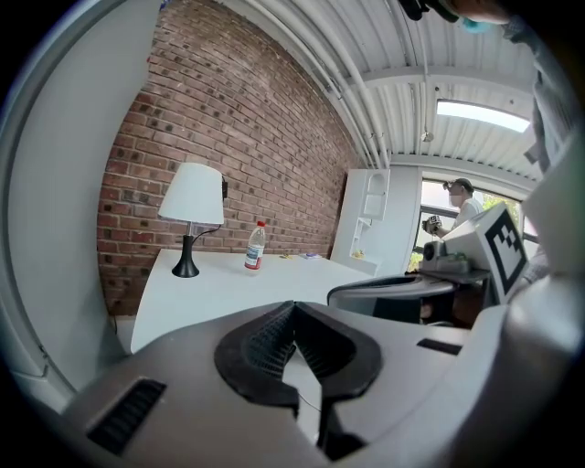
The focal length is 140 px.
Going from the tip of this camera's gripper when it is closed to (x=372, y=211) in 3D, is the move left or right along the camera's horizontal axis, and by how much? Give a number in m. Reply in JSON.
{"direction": "right", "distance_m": 0.996}

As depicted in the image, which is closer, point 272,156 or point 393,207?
point 272,156

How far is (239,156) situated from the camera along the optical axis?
744 mm

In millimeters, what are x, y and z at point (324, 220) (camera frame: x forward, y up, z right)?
(1615, 139, 391)

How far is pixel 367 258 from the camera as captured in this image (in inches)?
69.27

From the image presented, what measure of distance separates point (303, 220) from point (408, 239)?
2.284m

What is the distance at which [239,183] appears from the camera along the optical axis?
784 mm

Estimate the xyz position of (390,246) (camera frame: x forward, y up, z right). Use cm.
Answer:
(233.7, -27.5, 194.0)

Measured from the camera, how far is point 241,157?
75.4cm

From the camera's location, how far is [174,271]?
1.234 feet

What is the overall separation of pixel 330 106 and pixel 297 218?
145.3cm

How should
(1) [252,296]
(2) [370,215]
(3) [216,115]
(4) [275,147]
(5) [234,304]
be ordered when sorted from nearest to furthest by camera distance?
(5) [234,304] < (1) [252,296] < (3) [216,115] < (4) [275,147] < (2) [370,215]

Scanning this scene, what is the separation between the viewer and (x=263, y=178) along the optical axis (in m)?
0.905

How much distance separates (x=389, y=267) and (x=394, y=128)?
2507 millimetres

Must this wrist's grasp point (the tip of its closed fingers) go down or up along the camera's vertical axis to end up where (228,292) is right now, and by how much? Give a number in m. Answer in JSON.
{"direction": "down", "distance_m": 0.135}

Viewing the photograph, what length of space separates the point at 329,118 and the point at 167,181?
1.716m

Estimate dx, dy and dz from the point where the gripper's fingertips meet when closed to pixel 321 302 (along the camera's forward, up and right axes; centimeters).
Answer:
(34.5, -19.7, 9.9)

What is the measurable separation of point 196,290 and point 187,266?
0.354 feet

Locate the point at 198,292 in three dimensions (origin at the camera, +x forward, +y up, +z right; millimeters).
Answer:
(339, -175, -270)

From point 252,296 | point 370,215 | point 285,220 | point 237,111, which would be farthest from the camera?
point 370,215

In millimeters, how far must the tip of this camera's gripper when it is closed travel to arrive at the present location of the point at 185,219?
364

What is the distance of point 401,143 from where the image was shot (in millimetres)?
1871

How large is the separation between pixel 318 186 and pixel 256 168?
0.766 metres

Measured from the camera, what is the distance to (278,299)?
0.423 meters

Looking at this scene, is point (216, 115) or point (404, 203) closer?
point (216, 115)

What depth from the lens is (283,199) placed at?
42.58 inches

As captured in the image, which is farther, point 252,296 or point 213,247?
point 213,247
